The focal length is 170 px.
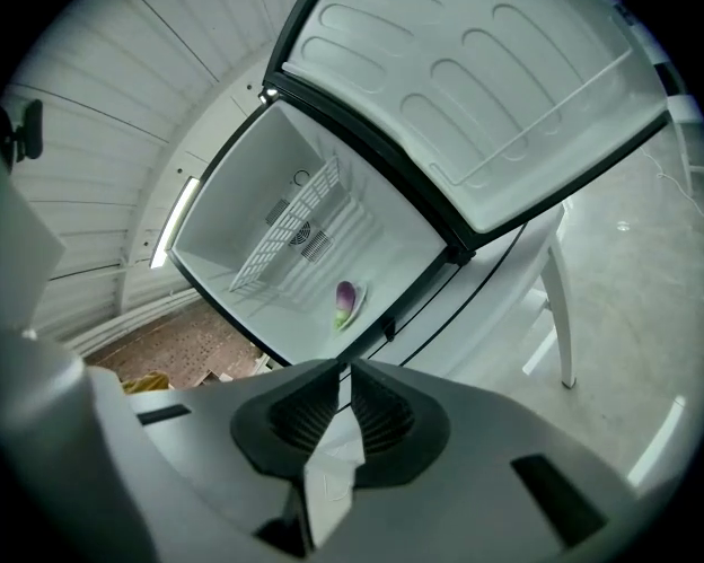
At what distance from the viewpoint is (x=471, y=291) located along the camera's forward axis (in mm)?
232

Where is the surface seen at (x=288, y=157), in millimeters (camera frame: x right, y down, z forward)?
(-159, -312, 356)

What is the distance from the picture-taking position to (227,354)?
8.185ft

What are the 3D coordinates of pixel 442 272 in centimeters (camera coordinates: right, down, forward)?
(18.3, -1.8, 32.1)

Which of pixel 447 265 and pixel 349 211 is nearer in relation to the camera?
pixel 447 265

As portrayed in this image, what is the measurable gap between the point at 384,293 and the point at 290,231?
0.904 feet

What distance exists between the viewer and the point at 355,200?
0.443 meters

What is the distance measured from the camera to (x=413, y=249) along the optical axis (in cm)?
34.8

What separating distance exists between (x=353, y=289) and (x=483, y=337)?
12.47 inches

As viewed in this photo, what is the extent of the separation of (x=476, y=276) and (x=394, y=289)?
0.144 metres

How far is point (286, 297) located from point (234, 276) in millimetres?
168

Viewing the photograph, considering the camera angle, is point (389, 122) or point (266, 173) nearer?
point (389, 122)

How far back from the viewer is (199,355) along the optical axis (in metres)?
2.095

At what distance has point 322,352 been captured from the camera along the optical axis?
357mm

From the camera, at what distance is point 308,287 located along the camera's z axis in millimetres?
508

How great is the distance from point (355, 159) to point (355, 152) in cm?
1.4

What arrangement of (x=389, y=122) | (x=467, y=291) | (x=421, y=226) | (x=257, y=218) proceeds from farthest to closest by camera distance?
(x=257, y=218), (x=421, y=226), (x=467, y=291), (x=389, y=122)

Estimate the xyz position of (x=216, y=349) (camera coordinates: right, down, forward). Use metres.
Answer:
(-2.389, 1.206, 2.410)

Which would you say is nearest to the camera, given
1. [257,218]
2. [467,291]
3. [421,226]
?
[467,291]

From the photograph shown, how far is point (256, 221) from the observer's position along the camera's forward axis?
44.5 centimetres

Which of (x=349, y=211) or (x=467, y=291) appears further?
(x=349, y=211)

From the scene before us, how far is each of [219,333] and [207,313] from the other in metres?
0.511

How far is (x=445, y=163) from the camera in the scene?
0.541 feet
